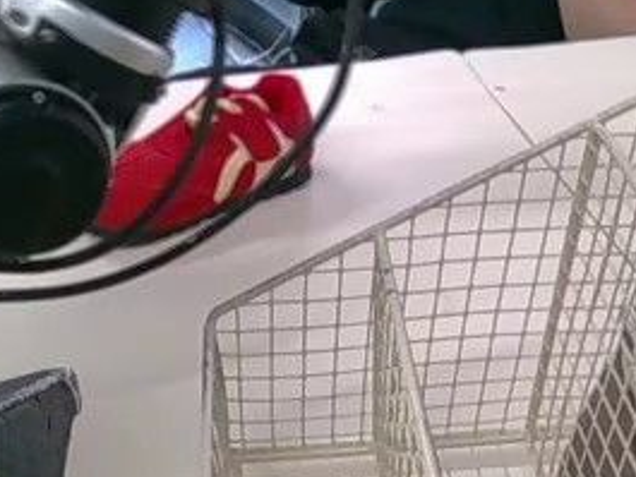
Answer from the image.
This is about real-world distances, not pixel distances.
Give an estimate of the distance between the spot at pixel (574, 25) and the spot at pixel (70, 82). A rough figure will do. around 80 cm
Compare the depth of the spot at pixel (385, 97) and the spot at pixel (574, 25). Which is farther? the spot at pixel (574, 25)
Tell me how far it is between the spot at pixel (627, 384) and the spot at pixel (385, 97). A rough figure will do. around 46 cm
